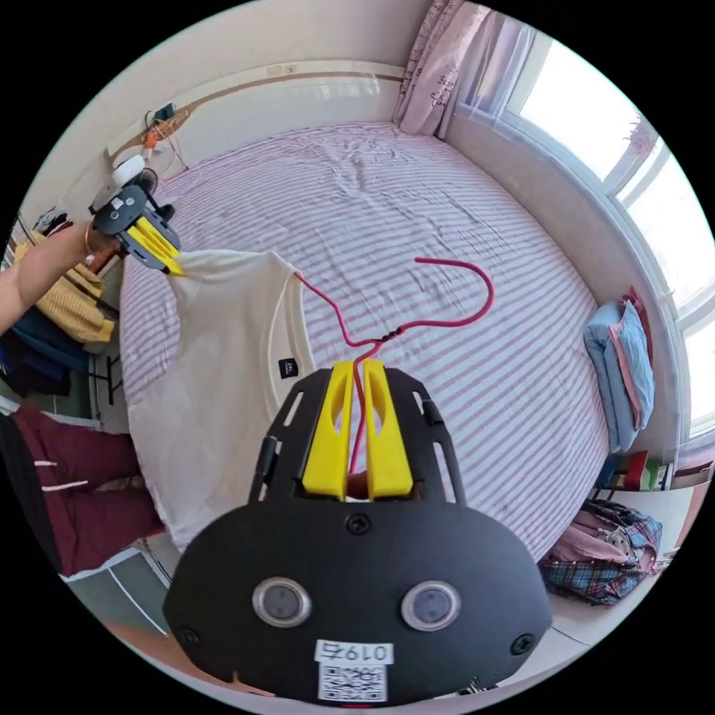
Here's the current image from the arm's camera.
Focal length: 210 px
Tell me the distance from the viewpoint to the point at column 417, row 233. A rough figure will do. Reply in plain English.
Close to 64cm.
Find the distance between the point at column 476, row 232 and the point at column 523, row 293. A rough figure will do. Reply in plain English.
Roughly 31cm.
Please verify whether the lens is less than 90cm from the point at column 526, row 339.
yes
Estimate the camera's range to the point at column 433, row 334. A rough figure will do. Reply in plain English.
54cm.
